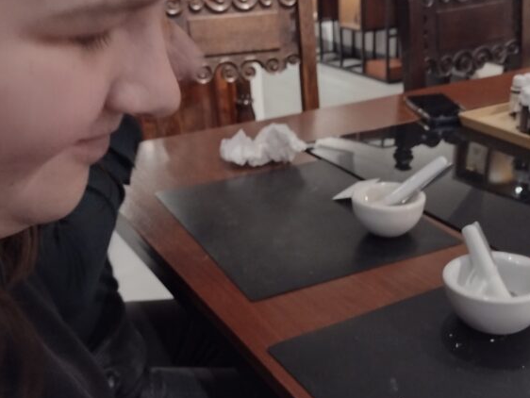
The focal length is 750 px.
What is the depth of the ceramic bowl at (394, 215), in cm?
98.9
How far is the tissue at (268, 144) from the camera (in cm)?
128.0
